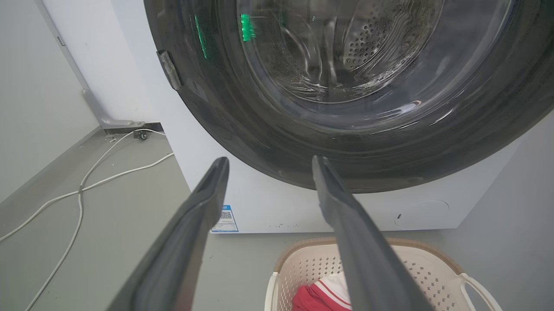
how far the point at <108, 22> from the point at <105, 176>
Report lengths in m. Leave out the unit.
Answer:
0.604
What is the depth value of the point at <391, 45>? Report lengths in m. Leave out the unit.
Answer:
0.312
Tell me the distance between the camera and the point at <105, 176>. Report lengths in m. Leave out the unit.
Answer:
0.835
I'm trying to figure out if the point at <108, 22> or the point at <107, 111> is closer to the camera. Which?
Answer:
point at <108, 22>
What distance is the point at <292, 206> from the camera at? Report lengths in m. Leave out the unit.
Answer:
0.461
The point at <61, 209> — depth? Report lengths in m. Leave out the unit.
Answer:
0.710
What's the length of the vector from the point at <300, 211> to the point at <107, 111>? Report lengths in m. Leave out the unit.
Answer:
1.094
